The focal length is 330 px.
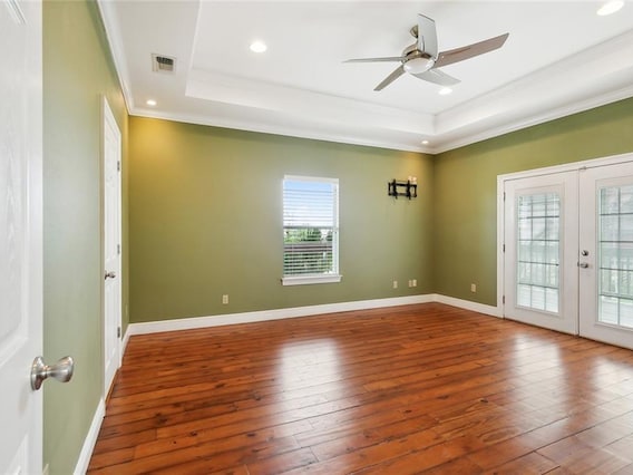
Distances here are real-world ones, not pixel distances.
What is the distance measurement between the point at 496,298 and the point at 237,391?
427 cm

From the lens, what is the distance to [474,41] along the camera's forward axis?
333 centimetres

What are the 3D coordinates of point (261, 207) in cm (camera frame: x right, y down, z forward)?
(-81, -43, 470)

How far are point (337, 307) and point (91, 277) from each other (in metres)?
3.83

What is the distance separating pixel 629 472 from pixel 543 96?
12.5 feet

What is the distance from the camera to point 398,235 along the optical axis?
19.3 ft

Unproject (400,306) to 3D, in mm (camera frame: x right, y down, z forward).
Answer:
(1464, 1204, 5822)

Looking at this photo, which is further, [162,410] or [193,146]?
[193,146]

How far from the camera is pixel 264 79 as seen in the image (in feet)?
13.2

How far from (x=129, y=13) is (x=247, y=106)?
176cm

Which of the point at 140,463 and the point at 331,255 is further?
the point at 331,255

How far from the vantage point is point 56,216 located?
4.40ft

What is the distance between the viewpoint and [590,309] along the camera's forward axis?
4135mm

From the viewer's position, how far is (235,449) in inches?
75.8

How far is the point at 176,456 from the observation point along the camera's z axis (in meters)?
1.85

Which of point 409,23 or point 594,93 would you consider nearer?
point 409,23

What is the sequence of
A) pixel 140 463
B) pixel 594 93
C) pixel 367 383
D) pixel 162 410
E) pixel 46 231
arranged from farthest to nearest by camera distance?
pixel 594 93 → pixel 367 383 → pixel 162 410 → pixel 140 463 → pixel 46 231

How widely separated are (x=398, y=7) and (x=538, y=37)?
156cm

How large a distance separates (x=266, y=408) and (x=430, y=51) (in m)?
3.17

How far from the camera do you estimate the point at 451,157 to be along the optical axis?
595 centimetres

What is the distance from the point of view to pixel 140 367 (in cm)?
303

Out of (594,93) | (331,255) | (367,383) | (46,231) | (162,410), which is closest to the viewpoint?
(46,231)

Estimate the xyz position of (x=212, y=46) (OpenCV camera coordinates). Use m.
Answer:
(-1.06, -1.93, 3.26)
